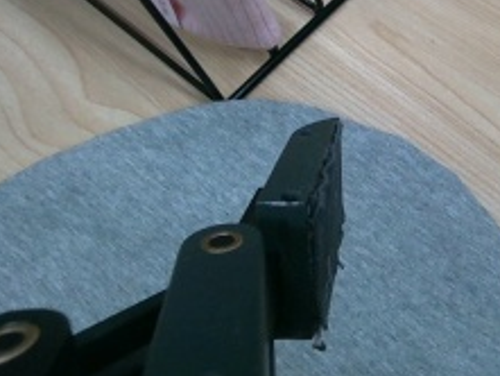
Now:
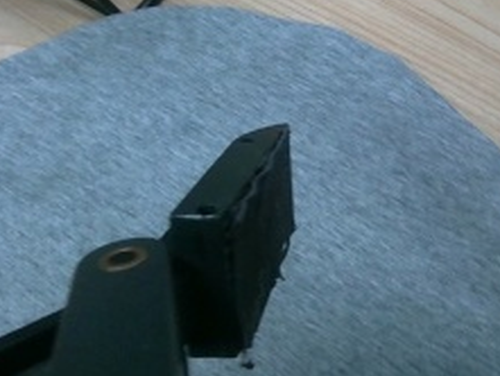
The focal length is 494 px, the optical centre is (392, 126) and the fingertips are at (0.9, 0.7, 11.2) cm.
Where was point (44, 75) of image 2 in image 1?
[153, 147]
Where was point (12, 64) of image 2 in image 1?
[128, 134]
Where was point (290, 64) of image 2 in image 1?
[364, 166]
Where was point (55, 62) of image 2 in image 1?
[164, 136]
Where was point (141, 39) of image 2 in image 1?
[239, 126]
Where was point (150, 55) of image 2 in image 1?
[245, 141]
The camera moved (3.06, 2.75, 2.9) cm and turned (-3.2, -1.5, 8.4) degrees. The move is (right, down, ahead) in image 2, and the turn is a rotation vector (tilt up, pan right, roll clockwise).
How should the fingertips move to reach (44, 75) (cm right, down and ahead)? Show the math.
Same point in image 1: (153, 147)
Lens distortion: small
With the camera's turn undone = (153, 147) rotated by (3.2, 1.5, -8.4) degrees = (173, 153)
Shift in x = 173 - 44 = 129 px
Pixels from centre = 173 - 392 = -219 px
Depth = (focal length * move right - pixels from centre * move ahead) / shift = (494 * 3.06 - (-219) * 2.9) / 129 = (1511.64 - (-635.1)) / 129 = 2146.74 / 129 = 16.6 cm
Right of the camera: about -11.9 cm
Down from the camera: about -1.7 cm
From the fingertips = (right, down, depth) - fingertips = (-11.9, -1.7, 16.6) - (0.9, 0.7, 11.2) = (-12.8, -2.4, 5.4) cm
Would the fingertips close on that exact spot? no
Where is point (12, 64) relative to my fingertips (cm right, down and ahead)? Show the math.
Same point in image 1: (128, 134)
Lens distortion: small
With the camera's turn undone = (128, 134) rotated by (3.2, 1.5, -8.4) degrees = (147, 144)
Shift in x = 147 - 12 = 135 px
Pixels from centre = 147 - 392 = -245 px
Depth = (focal length * move right - pixels from centre * move ahead) / shift = (494 * 3.06 - (-245) * 2.9) / 135 = (1511.64 - (-710.5)) / 135 = 2222.14 / 135 = 16.5 cm
Right of the camera: about -12.9 cm
Down from the camera: about -2.1 cm
From the fingertips = (right, down, depth) - fingertips = (-12.9, -2.1, 16.5) - (0.9, 0.7, 11.2) = (-13.8, -2.8, 5.3) cm
Would the fingertips close on that exact spot? no
